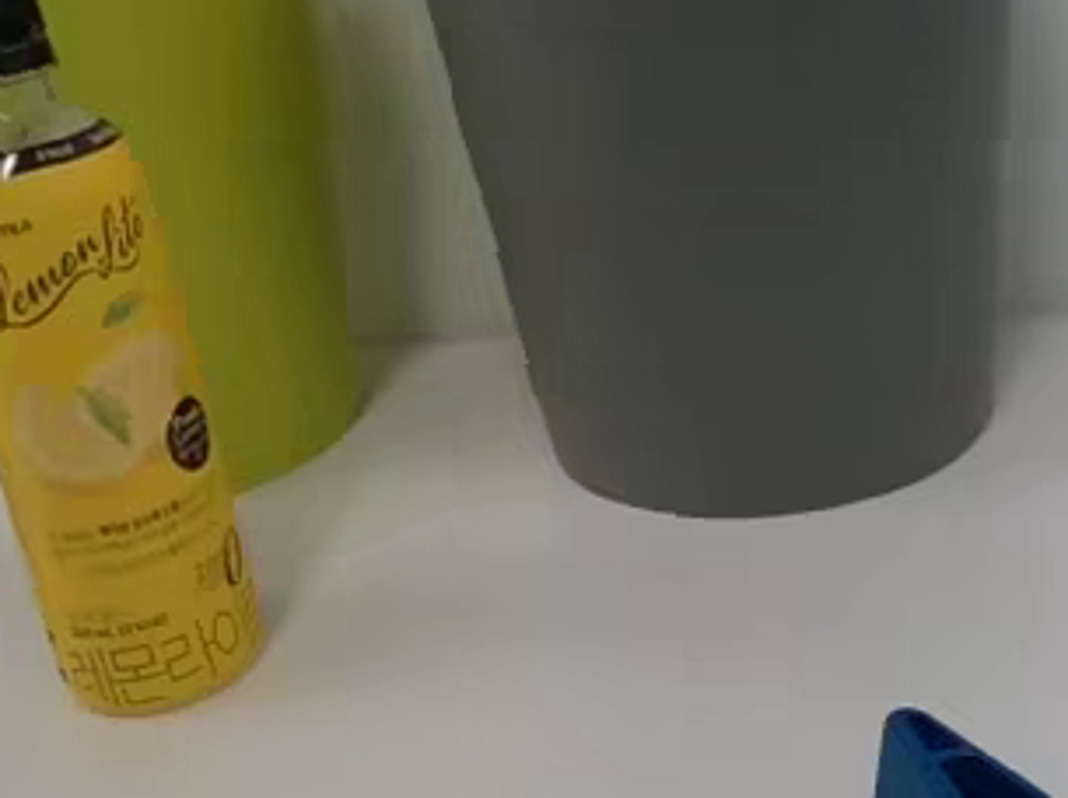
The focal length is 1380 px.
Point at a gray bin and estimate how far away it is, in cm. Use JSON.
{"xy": [730, 120], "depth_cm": 39.7}
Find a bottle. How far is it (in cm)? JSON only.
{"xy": [47, 260], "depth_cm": 35.5}
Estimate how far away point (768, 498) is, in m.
0.445
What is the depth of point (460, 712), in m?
0.378
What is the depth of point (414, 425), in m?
0.580
